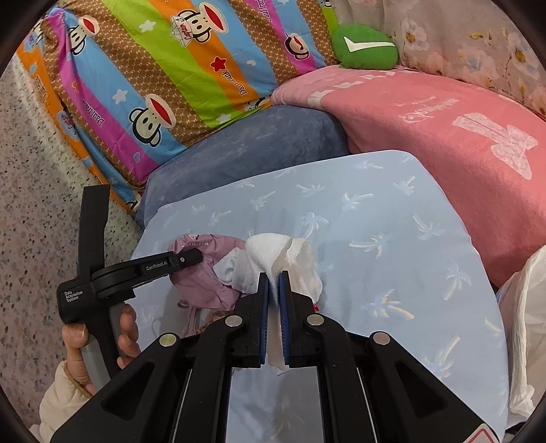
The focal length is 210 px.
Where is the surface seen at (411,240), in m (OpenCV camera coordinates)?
(0.176, 0.014, 0.230)

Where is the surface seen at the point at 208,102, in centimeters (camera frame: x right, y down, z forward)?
(-27.6, -53.0, 73.7)

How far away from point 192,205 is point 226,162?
0.20 metres

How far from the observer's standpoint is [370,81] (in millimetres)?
576

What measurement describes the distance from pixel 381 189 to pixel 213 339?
0.32 meters

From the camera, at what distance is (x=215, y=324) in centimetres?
7.5

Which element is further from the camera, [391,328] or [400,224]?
[400,224]

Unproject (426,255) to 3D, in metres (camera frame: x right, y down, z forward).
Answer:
(0.186, 0.032, 0.209)

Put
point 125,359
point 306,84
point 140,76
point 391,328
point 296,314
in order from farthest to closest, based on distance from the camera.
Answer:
1. point 306,84
2. point 140,76
3. point 391,328
4. point 125,359
5. point 296,314

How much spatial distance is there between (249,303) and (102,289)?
0.12 meters

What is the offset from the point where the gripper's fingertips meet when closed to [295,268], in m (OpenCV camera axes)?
(0.012, -0.012, 0.003)

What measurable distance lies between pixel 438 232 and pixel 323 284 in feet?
0.56

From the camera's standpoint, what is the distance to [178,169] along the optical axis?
0.69 metres

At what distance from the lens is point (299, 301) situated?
9.5cm

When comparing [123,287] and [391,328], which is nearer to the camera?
[123,287]

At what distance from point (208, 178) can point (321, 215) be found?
1.295 feet

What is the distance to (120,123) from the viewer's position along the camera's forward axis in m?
0.59

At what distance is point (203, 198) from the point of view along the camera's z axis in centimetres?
48.0

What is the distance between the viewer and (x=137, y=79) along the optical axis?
533 millimetres

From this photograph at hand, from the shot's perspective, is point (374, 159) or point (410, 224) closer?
point (410, 224)

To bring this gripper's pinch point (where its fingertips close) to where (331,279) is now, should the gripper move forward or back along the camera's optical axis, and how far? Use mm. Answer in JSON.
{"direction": "forward", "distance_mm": 110}

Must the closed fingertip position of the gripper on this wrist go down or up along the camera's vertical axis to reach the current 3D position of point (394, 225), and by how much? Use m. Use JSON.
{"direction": "up", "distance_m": 0.041}

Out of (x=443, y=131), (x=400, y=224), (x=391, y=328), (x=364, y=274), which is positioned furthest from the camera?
(x=443, y=131)

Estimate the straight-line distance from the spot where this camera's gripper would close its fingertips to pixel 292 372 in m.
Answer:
0.12

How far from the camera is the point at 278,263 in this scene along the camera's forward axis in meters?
0.12

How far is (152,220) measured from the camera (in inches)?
20.68

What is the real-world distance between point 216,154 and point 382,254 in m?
0.62
